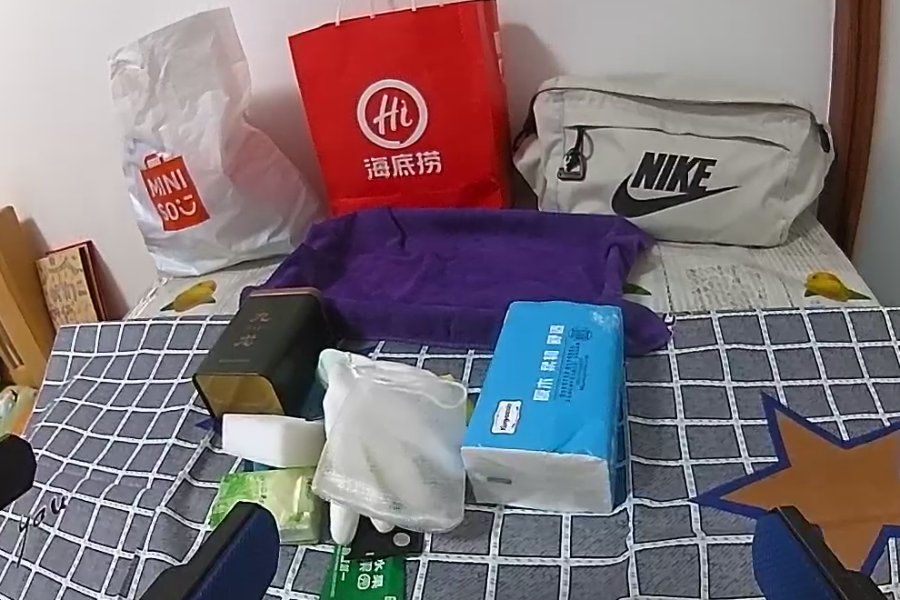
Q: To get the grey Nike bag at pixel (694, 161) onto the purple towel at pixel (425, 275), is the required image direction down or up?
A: down
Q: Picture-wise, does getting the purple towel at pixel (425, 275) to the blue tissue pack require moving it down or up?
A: down
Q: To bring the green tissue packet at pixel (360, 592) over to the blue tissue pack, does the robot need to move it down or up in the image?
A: up
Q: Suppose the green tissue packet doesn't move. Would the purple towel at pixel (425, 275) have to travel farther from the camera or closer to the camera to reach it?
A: closer
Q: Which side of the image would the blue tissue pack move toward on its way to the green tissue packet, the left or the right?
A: left
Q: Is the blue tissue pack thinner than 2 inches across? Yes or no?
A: no
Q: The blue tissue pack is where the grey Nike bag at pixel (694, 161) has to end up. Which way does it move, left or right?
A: left
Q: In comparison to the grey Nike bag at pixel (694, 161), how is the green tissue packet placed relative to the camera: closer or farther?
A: closer
